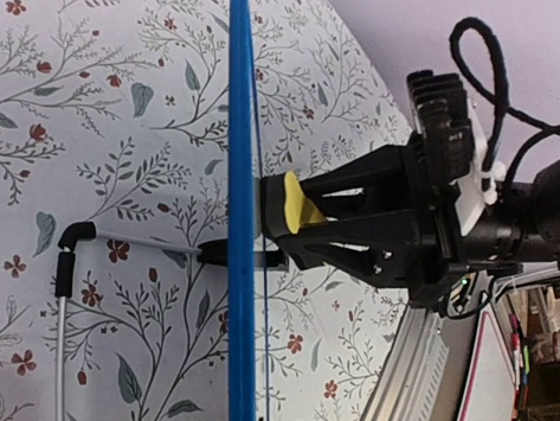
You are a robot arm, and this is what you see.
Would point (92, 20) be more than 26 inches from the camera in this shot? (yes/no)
no
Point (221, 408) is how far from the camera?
roughly 10.2 inches
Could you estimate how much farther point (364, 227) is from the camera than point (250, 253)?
roughly 5.2 inches
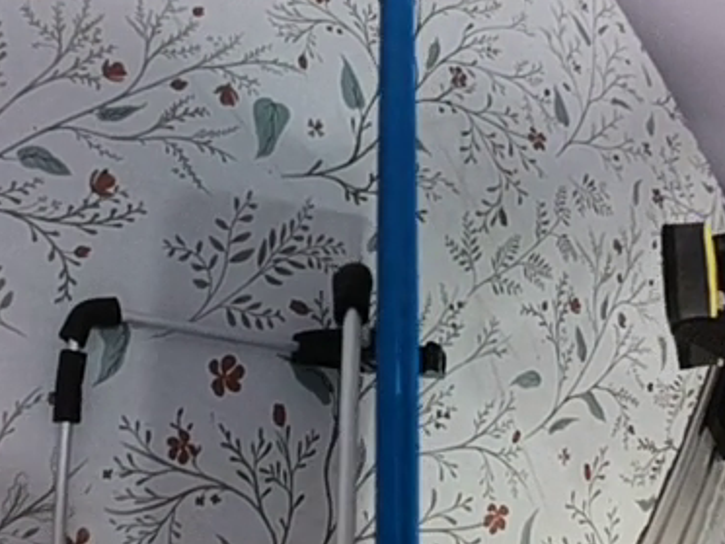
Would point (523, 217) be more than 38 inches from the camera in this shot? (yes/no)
no
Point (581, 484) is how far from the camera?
roughly 15.0 inches
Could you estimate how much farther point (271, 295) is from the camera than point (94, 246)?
roughly 1.7 inches
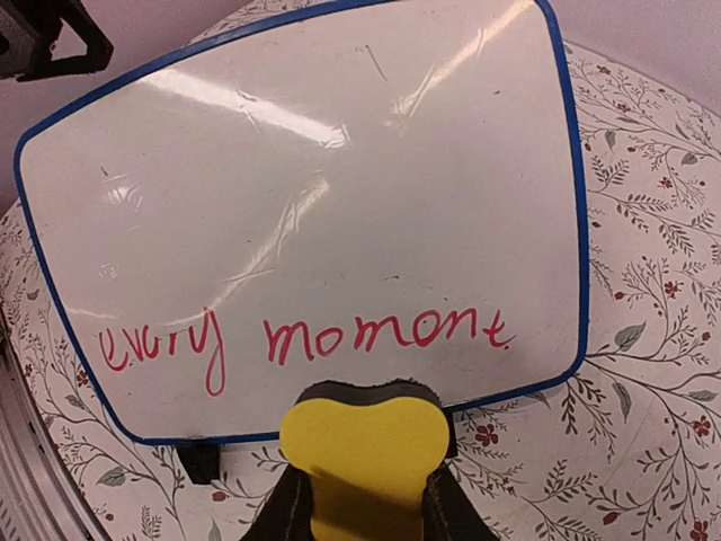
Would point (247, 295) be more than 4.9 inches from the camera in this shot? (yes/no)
yes
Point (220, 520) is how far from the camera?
roughly 7.9 inches
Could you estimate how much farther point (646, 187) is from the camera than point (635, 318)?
roughly 1.9 inches
